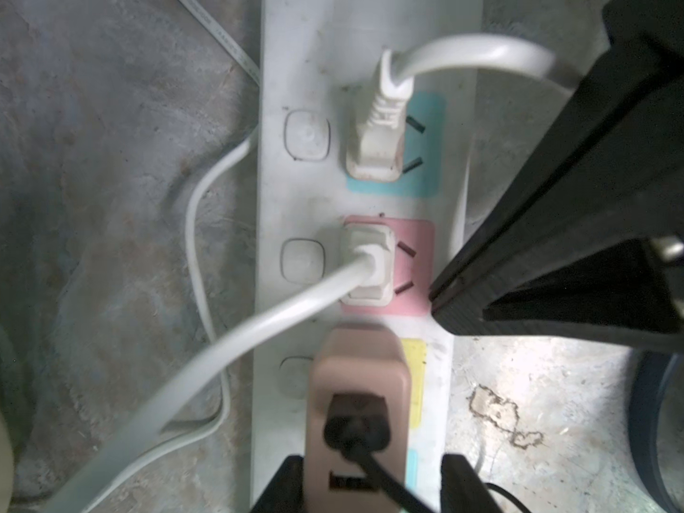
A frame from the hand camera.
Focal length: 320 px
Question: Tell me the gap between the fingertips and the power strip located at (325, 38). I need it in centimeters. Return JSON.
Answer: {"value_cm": 13.4}

